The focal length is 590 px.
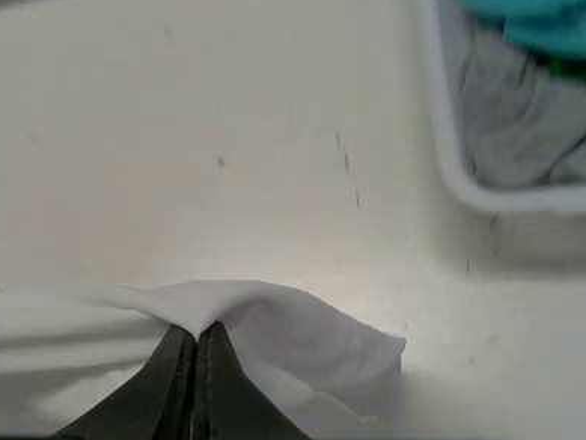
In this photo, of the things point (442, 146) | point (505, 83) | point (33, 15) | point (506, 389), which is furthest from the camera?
point (33, 15)

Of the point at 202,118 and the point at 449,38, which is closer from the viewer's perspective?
the point at 449,38

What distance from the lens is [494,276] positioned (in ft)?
1.52

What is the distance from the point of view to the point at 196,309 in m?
0.14

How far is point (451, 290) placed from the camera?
1.525ft

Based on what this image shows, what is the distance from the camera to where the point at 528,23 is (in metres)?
0.47

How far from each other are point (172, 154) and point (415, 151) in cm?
21.6

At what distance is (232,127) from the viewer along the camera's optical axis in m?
0.55

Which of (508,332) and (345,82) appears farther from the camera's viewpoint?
(345,82)

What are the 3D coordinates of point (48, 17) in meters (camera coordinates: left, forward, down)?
(0.265, 0.631, -0.220)

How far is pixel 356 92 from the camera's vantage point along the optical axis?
1.757 ft

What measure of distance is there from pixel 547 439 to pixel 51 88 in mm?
546

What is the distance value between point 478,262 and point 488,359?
0.242ft

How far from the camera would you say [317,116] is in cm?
53.5

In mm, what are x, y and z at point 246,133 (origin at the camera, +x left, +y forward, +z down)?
(43, 541, -78)

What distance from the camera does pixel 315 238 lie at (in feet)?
1.63

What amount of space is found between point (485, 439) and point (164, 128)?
1.242ft
